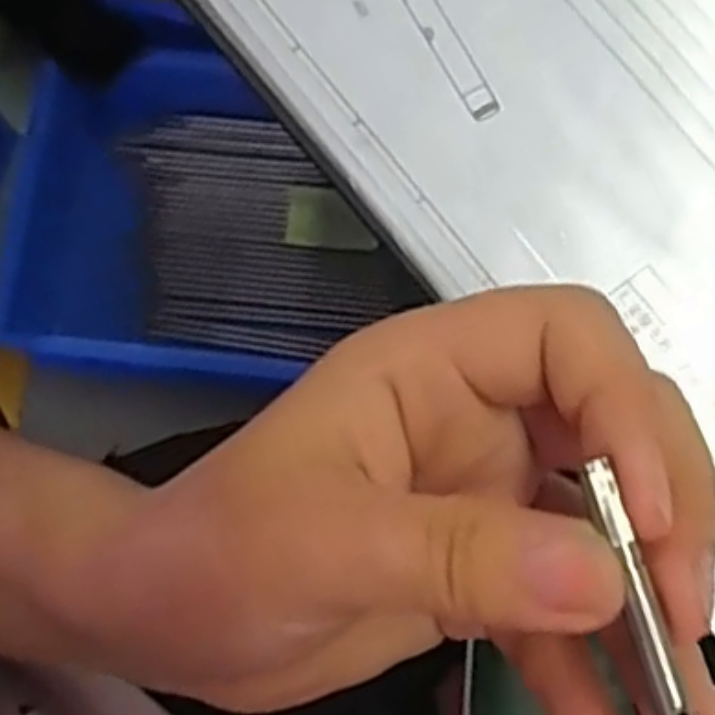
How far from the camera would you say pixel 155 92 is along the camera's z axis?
1.076m

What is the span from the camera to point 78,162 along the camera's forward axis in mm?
1106

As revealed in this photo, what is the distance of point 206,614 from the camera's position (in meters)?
0.189

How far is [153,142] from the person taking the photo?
1.094 metres

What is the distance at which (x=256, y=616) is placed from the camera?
0.596 ft

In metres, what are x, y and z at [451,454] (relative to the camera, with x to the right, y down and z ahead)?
(0.017, 0.018, 0.197)

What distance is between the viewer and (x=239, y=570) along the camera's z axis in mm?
182

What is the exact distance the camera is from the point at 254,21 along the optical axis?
0.255 m

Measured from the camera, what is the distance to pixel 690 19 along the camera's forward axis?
244 mm

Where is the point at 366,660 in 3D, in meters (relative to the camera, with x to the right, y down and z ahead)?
(0.002, 0.062, 0.221)

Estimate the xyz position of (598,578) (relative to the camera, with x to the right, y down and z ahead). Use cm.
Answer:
(3.8, 3.4, 16.7)

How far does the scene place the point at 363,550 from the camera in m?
0.174
